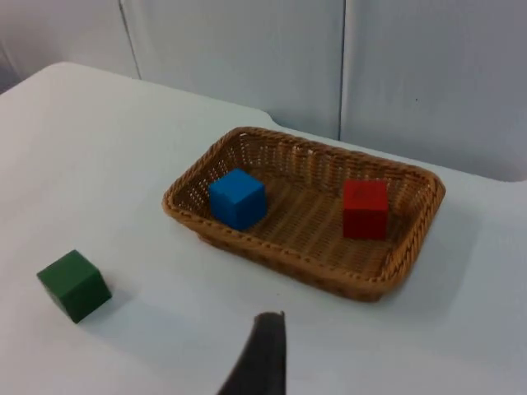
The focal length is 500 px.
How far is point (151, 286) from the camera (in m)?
0.58
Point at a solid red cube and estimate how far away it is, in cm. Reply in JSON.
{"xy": [365, 210], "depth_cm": 55.5}
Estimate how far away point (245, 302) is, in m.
0.55
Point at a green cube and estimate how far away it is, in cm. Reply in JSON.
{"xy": [76, 285], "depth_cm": 52.5}
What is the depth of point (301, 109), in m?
0.79
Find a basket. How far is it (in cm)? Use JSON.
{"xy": [299, 242], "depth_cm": 59.6}
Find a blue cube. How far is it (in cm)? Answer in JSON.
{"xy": [239, 202], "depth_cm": 58.2}
